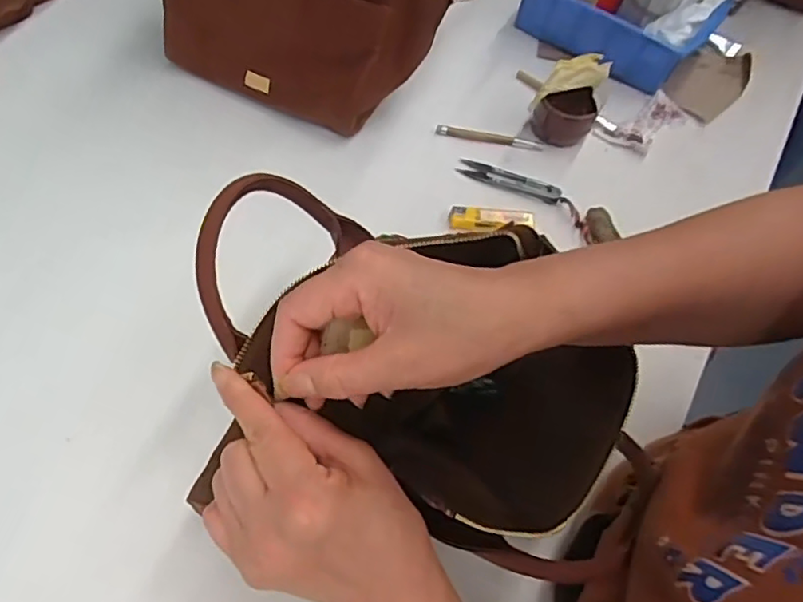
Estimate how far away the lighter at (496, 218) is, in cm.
58.2
